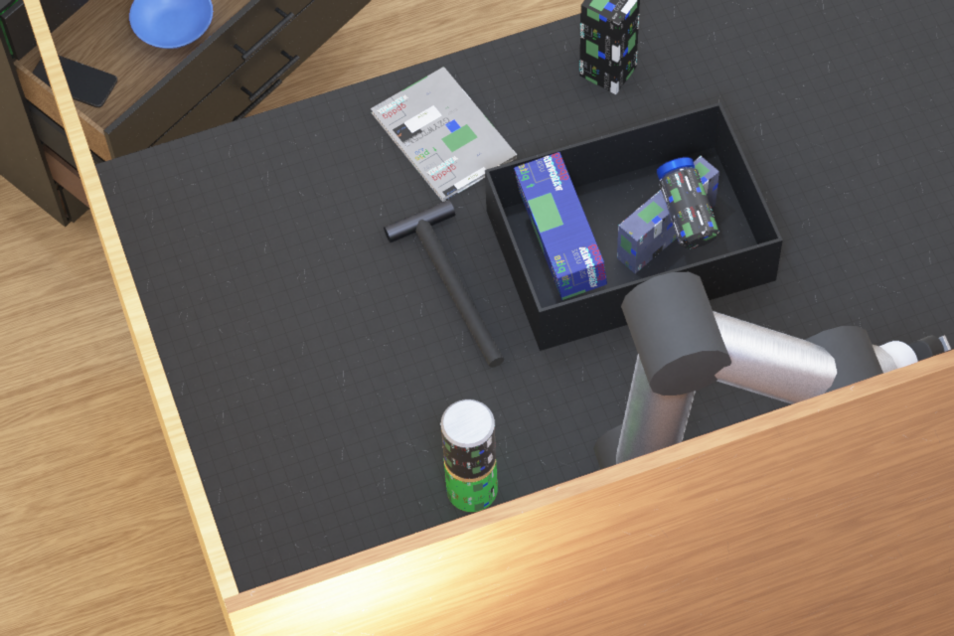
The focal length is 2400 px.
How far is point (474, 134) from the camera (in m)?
3.785
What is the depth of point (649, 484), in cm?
289.8
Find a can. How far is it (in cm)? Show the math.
Position in the image: (468, 438)
Endpoints: (443, 440), (494, 437)
Apparent size = √((494 − 443)² + (440 − 437)²) = 51 px
True size ≈ 7.1 cm
Depth = focal length × true size / apparent size = 2400 × 7.1 / 51 = 334.1 cm
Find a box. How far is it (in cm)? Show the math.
Position in the image: (560, 226)
Endpoints: (535, 160), (586, 291)
Apparent size = √((586 − 535)² + (291 − 160)²) = 141 px
True size ≈ 21.3 cm
Depth = focal length × true size / apparent size = 2400 × 21.3 / 141 = 362.6 cm
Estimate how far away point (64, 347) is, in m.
4.458
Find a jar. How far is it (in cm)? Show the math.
Position in the image: (687, 203)
Endpoints: (672, 160), (702, 245)
Apparent size = √((702 − 672)² + (245 − 160)²) = 90 px
True size ≈ 13.5 cm
Depth = focal length × true size / apparent size = 2400 × 13.5 / 90 = 360.0 cm
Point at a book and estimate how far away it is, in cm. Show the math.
Position in the image: (443, 133)
Endpoints: (409, 160), (476, 107)
Apparent size = √((476 − 409)² + (160 − 107)²) = 85 px
True size ≈ 14.2 cm
Depth = focal length × true size / apparent size = 2400 × 14.2 / 85 = 400.9 cm
